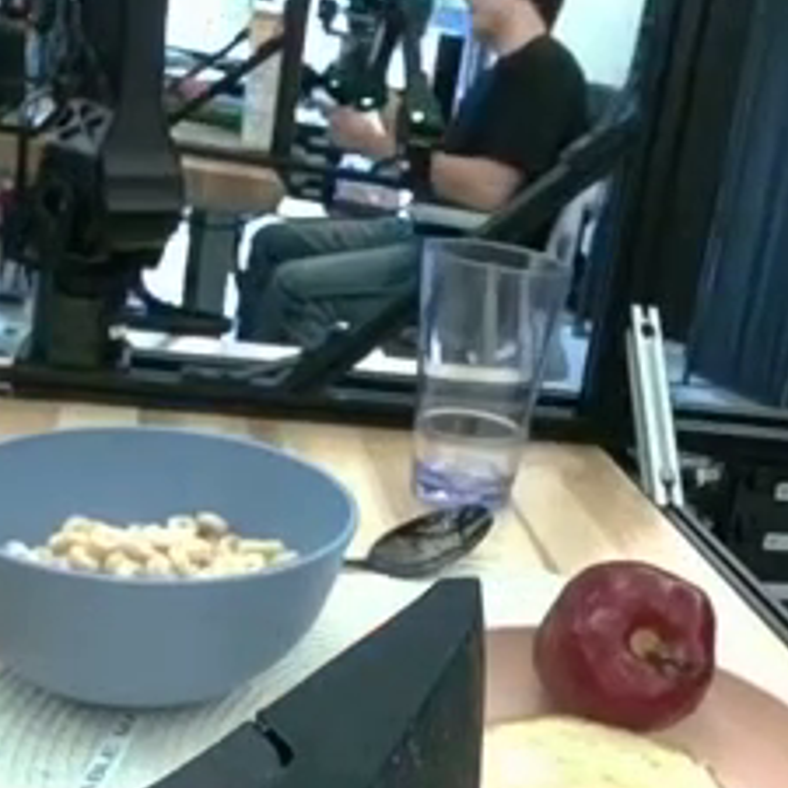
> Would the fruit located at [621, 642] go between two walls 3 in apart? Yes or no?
yes
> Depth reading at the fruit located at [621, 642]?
16.2 in
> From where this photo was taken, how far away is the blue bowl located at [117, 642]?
14.9 in
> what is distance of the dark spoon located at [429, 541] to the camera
23.8 in
